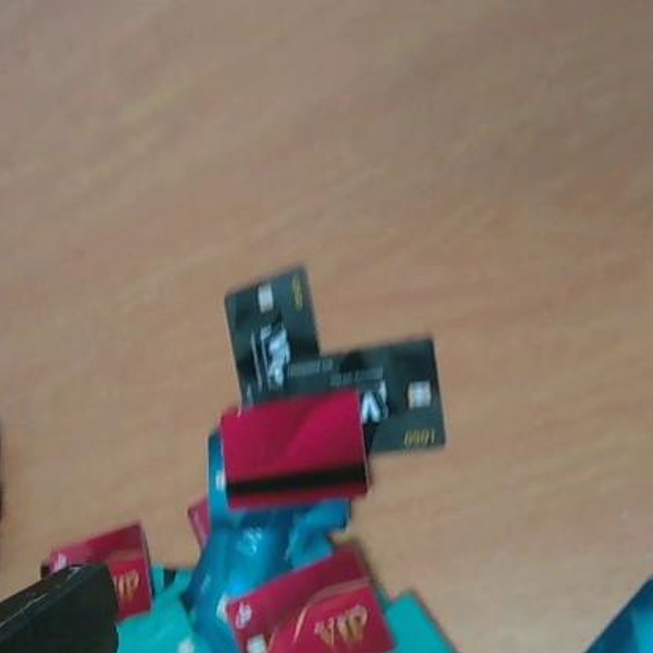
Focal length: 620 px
Left or right: which way must the jaws travel to line up with the card at (269, 315)? Return JSON.
Answer:
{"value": "left"}
What is the remaining forward travel for the fingers to reach the card at (269, 315)? (in m) Return JSON.
Answer:
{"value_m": 0.246}
